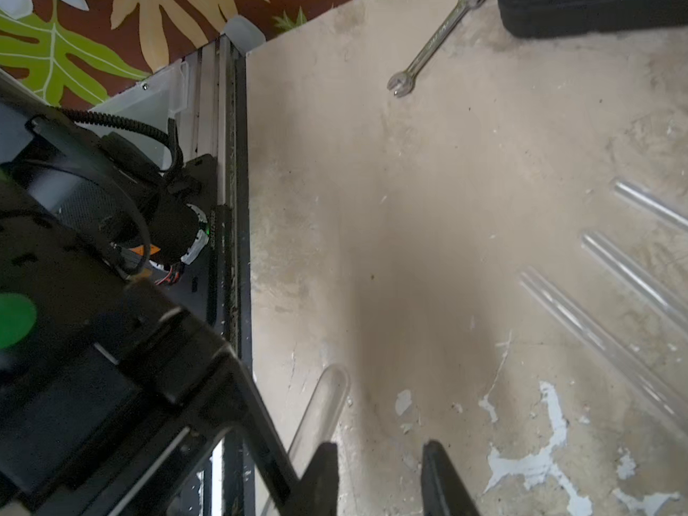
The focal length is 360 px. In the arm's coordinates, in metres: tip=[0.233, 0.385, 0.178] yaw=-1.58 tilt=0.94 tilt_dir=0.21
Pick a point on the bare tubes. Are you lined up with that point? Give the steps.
Bare tubes: pixel (640, 283)
Going straight down, the gripper lands at: (449, 448)
Gap right in the picture ≈ 0.136 m
Gap up in the picture ≈ 0.094 m
Picture right, in the arm's axes = (cos(yaw), sin(yaw)) = (cos(-1.58), sin(-1.58)) = (-0.009, -1.000)
Picture up, in the arm's axes = (-sin(yaw), cos(yaw)) = (1.000, -0.009)
Move = gap right × picture right + gap up × picture up = 0.136 × (-0.009, -1.000) + 0.094 × (1.000, -0.009) = (0.093, -0.137) m
Goal = tip + move = (0.233, 0.385) + (0.093, -0.137) = (0.326, 0.248) m
Distance to move = √(0.093² + (-0.137)²) = 0.166 m
Lined up (within 0.02 m)? 0.166 ≥ 0.02, so no
